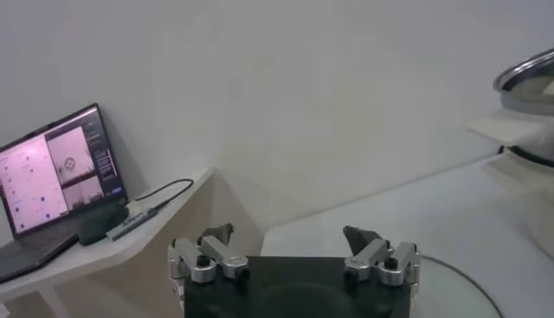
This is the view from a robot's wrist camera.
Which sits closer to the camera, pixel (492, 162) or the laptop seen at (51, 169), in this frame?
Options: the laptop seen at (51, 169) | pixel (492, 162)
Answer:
pixel (492, 162)
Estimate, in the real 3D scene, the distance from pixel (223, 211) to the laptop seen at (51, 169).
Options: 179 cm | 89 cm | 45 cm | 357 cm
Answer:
45 cm
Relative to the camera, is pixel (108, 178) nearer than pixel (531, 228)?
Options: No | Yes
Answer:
No
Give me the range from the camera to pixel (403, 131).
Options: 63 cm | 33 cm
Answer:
63 cm
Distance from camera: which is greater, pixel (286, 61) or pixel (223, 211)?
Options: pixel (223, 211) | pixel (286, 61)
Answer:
pixel (223, 211)
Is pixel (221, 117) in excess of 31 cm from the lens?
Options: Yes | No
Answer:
Yes
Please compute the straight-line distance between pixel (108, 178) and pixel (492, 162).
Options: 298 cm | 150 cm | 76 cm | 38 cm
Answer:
76 cm
